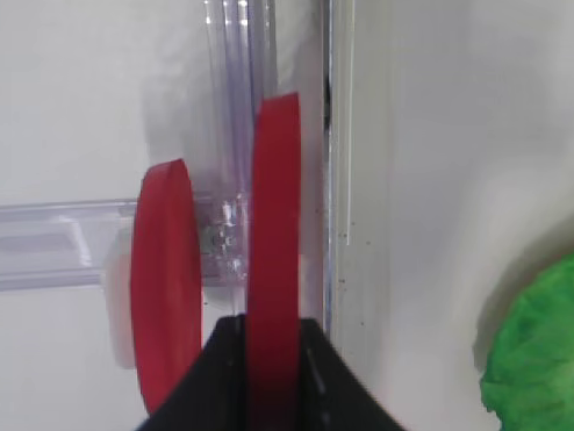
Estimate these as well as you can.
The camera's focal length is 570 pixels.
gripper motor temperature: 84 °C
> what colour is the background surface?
whitish grey
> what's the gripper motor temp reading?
84 °C
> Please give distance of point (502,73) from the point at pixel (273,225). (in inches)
5.4 in.
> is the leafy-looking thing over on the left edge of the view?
No, it's at the right edge, toward the bottom.
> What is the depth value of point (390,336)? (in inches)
9.5 in.
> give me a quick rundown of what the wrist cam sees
Two long red shapes stand upright near the middle and left, with a dark part at the bottom centre. Behind them are clear plastic edges or dividers on a pale surface. A crinkly green item is partly cut off at the lower right.
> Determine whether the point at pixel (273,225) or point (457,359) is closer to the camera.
The point at pixel (273,225).
